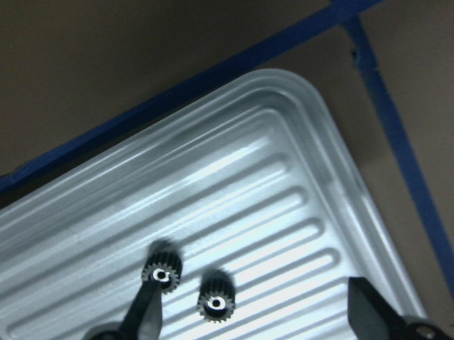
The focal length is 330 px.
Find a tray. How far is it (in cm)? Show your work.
Location: (284, 134)
Endpoints: (13, 204), (374, 204)
Apparent span = 374 − 13 = 361 px
Real span ≈ 19.7 cm
Distance from the camera = focal length × real span / apparent span = 330 × 19.7 / 361 = 18.0 cm
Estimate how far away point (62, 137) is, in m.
0.180
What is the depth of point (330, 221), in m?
0.180
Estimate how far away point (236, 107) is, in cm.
16.9
